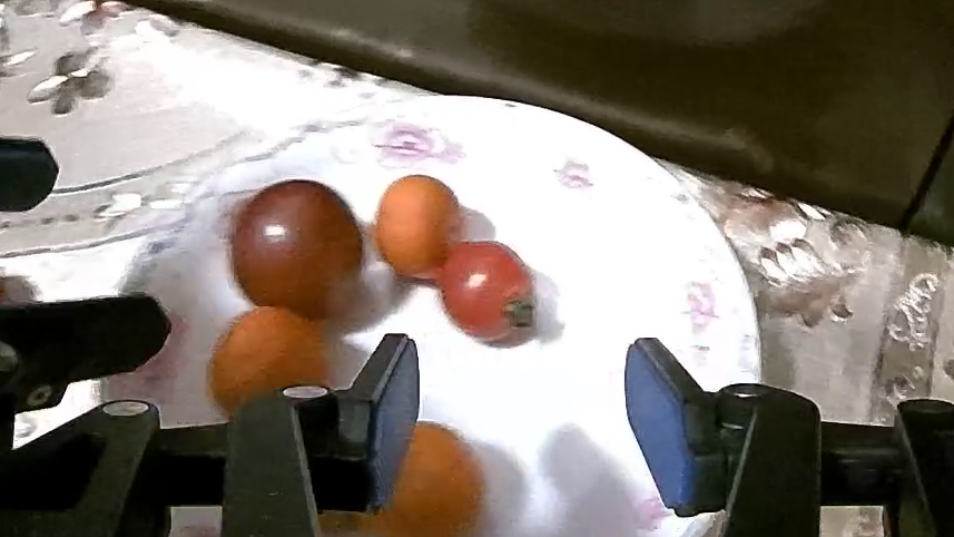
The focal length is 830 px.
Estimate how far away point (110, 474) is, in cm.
7.0
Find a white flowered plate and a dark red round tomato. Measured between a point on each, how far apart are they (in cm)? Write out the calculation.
White flowered plate: at (627, 263), depth ≈ 24.5 cm
Dark red round tomato: at (484, 283), depth ≈ 22.6 cm
Offset in the image plane ≈ 4.2 cm
Depth offset = 24.5 − 22.6 = 1.9 cm
Total distance = √(offset in the image plane² + depth offset²) = √(4.2² + 1.9²) = 4.6 cm
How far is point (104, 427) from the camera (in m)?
0.080
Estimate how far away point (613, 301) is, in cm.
24.1
